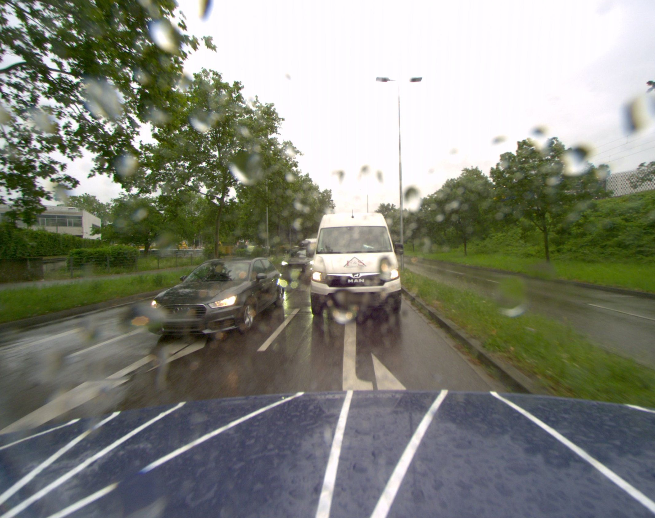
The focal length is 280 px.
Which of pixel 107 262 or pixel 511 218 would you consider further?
pixel 107 262

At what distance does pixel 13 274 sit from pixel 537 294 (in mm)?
25297

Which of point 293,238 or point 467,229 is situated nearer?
point 467,229

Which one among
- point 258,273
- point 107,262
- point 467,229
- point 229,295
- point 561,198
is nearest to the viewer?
point 229,295

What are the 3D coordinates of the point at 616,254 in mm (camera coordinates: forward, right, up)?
(17117, 19406, 297)

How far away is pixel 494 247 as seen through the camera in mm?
32621

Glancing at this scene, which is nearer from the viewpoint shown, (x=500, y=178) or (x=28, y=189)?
(x=28, y=189)

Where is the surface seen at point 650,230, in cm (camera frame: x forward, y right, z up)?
(1704, 2191, 189)

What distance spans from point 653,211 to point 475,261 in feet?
38.6

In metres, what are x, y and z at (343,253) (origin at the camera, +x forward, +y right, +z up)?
(6.80, 0.41, 0.13)

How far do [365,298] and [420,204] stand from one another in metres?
45.5

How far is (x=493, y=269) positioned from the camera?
60.9 feet

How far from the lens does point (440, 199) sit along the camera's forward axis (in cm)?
3225

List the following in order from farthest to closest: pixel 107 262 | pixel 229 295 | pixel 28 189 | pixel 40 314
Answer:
1. pixel 107 262
2. pixel 28 189
3. pixel 40 314
4. pixel 229 295

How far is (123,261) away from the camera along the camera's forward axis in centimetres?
2350

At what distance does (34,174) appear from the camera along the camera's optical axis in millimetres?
10559

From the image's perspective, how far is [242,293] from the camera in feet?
18.5

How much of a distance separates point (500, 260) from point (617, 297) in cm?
1527

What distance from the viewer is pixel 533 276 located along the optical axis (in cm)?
1407

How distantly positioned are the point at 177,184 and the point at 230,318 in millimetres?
16008

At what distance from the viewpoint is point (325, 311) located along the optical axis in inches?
220

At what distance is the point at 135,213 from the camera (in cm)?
3619

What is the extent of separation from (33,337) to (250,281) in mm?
5412
